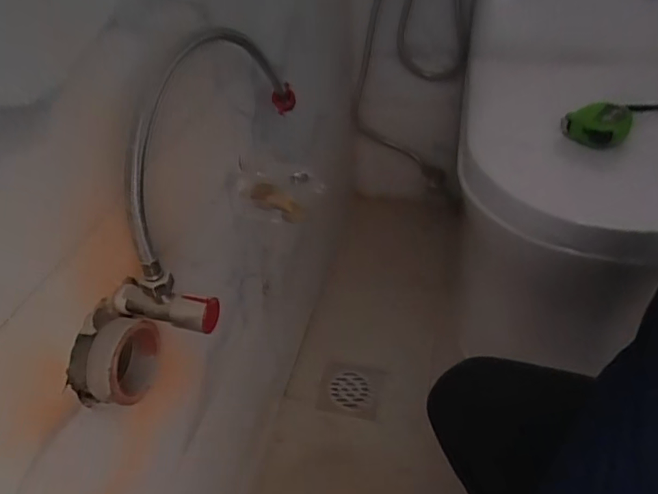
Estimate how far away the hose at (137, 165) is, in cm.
47.3
